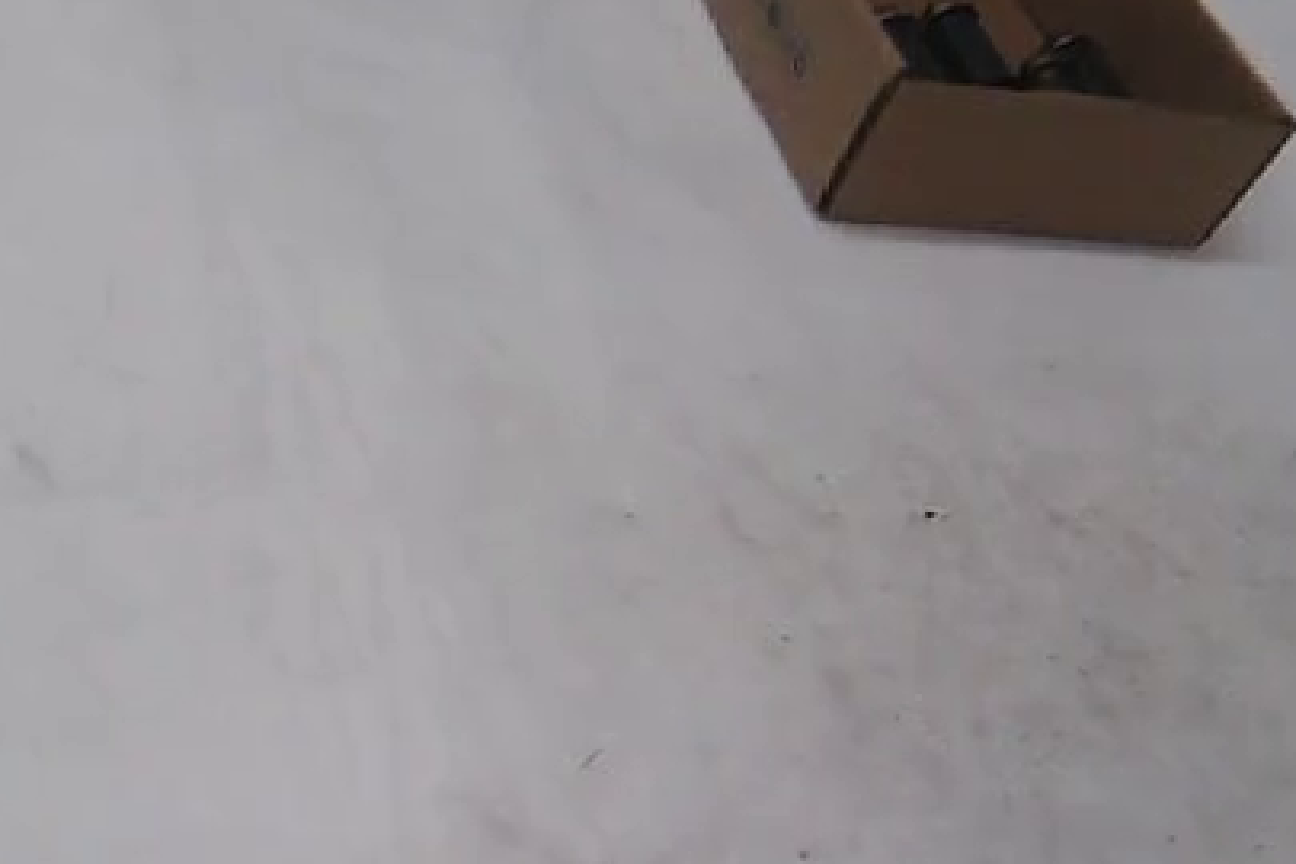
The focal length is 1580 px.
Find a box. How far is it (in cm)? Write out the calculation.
Pixel: (1048, 158)
Edges: (731, 57), (1246, 57)
Span in pixels = 1246 - 731 = 515 px
Physical span ~ 16.0 cm
Depth = focal length * physical span / span in pixels = 1580 * 16.0 / 515 = 49.1 cm
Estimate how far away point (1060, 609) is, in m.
0.373
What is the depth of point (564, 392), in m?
0.365
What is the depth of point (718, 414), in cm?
37.8
